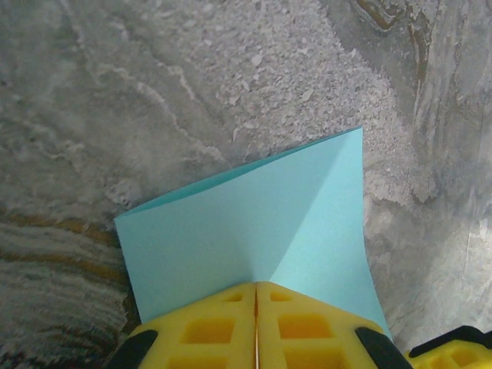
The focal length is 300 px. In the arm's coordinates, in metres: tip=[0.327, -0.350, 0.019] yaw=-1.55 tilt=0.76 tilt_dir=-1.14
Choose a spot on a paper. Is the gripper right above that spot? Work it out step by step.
Paper: pixel (279, 219)
Going straight down, the gripper lands at: (250, 296)
Error right in the image ≈ 0.010 m
Error up in the image ≈ 0.024 m
Image right, in the arm's axes = (cos(yaw), sin(yaw)) = (cos(-1.55), sin(-1.55)) = (0.021, -1.000)
Image up, in the arm's axes = (-sin(yaw), cos(yaw)) = (1.000, 0.021)
Move = error right × image right + error up × image up = 0.010 × (0.021, -1.000) + 0.024 × (1.000, 0.021) = (0.024, -0.009) m
New position = tip + move = (0.327, -0.350) + (0.024, -0.009) = (0.351, -0.359) m
Distance to move = √(0.024² + (-0.009)²) = 0.026 m
Lined up (within 0.02 m)? 0.026 ≥ 0.02, so no
